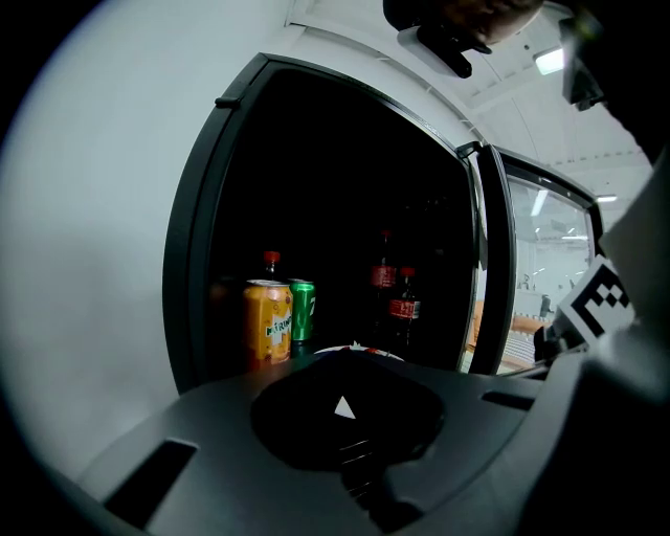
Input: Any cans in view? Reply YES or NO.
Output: YES
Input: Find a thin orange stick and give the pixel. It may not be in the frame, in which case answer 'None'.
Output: None
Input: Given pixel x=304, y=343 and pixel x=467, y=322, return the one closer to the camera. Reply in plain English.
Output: pixel x=467, y=322
